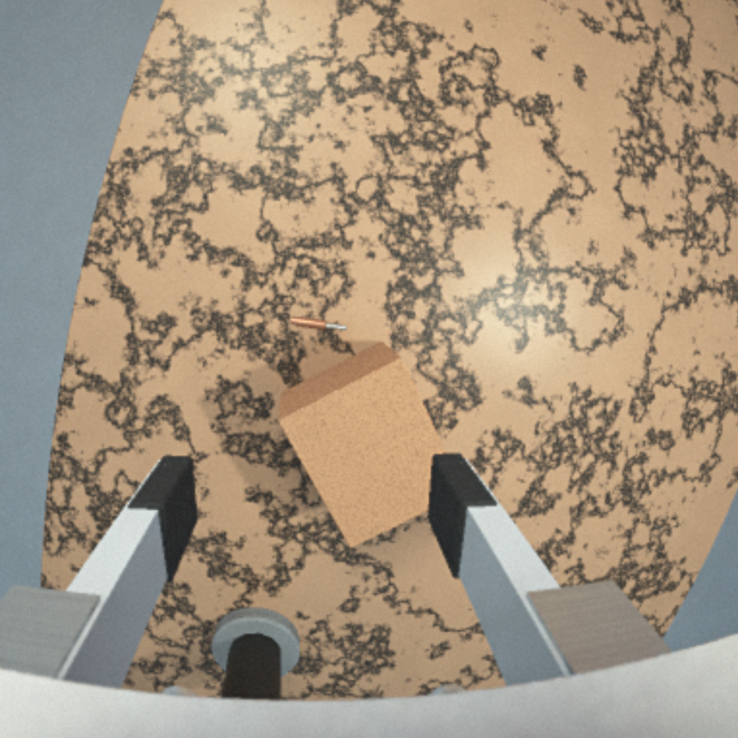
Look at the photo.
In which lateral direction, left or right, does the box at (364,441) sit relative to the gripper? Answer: Right
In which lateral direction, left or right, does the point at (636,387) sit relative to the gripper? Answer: Right
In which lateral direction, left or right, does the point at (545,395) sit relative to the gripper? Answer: Right
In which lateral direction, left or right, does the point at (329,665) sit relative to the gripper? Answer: Right
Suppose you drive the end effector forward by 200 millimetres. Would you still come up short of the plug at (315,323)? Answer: Yes
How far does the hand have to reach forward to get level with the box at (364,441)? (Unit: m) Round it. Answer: 0.20 metres
